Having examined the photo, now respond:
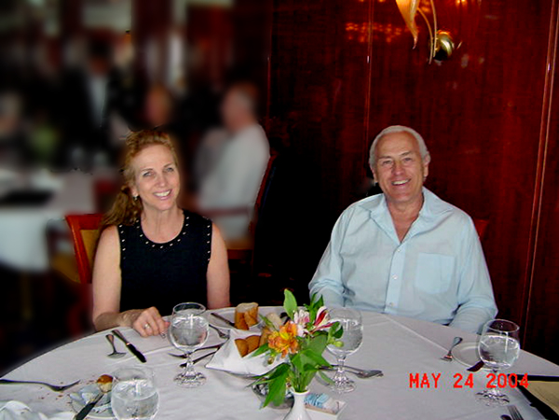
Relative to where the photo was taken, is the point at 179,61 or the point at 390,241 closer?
the point at 390,241

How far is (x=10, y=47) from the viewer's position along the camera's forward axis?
328cm

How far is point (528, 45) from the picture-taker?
2504mm

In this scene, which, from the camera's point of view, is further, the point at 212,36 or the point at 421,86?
the point at 212,36

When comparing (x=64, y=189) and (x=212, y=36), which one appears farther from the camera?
(x=212, y=36)

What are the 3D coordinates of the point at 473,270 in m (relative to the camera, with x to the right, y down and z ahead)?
(0.62, 0.19, 1.86)

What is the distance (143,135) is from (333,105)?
7.69 ft

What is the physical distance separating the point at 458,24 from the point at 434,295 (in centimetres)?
152

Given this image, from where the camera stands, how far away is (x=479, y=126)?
2752mm

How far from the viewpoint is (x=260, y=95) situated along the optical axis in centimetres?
482

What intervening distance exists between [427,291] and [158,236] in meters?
0.89

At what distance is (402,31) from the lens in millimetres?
3201

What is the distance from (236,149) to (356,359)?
7.80 ft

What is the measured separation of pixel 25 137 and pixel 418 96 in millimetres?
2235

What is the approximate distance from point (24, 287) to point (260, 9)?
2.89 metres

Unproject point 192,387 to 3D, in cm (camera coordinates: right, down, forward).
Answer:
(-18, 36, 119)

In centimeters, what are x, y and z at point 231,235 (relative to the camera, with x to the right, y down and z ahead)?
(-28, 15, 333)

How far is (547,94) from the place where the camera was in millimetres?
2436

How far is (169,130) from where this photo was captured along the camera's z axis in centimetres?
420

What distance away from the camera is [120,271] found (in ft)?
6.00

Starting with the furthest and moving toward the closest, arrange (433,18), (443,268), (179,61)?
1. (179,61)
2. (433,18)
3. (443,268)

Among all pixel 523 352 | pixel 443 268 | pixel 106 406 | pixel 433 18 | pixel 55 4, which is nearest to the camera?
pixel 106 406

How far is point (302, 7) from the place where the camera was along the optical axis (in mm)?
4367
